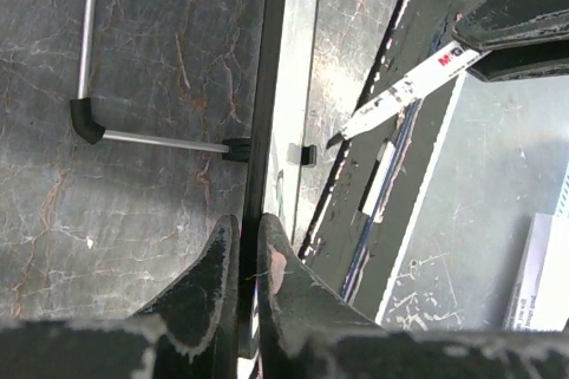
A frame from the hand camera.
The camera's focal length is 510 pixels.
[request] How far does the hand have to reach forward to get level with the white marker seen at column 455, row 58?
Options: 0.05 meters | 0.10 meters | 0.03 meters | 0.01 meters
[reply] 0.05 meters
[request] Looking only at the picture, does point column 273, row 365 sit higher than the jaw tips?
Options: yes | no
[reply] no
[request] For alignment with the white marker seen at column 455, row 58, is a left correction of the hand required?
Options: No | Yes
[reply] No
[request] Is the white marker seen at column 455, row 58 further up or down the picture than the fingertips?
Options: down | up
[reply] up
